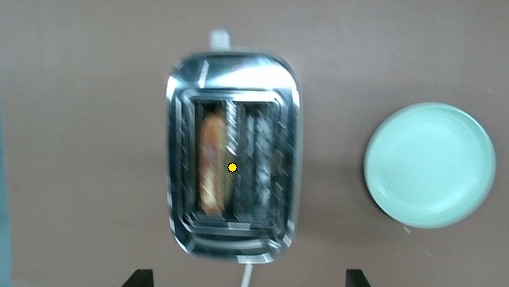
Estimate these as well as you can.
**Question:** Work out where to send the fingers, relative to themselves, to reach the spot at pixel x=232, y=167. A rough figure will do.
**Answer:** left 0.04 m / up 0.03 m / forward 0.22 m

